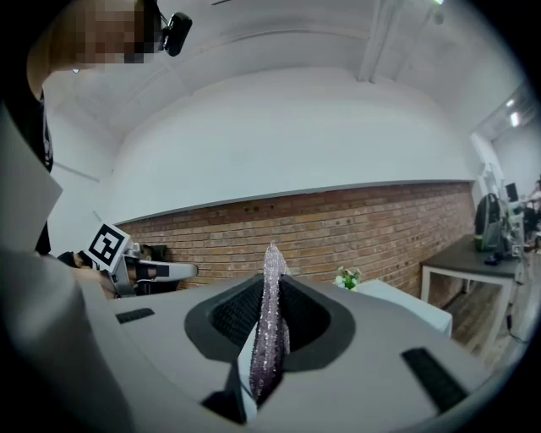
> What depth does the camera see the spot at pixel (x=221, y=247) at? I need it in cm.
91.7 cm
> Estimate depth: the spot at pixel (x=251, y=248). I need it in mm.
886 mm
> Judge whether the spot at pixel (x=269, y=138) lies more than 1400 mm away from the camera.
nope
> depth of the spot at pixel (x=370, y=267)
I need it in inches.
29.2 in
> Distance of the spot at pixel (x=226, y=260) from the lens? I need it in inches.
35.3 in
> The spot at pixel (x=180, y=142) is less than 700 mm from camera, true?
nope
